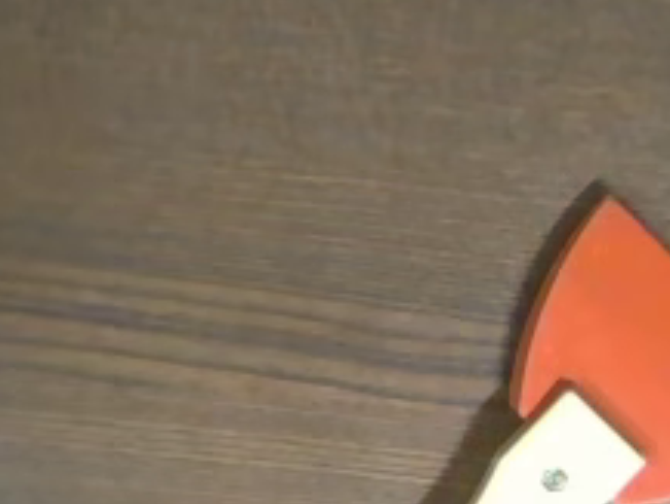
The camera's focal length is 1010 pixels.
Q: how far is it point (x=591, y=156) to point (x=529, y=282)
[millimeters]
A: 45 mm
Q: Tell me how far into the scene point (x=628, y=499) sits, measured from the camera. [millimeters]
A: 311 mm
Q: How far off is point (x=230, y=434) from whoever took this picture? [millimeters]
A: 332 mm
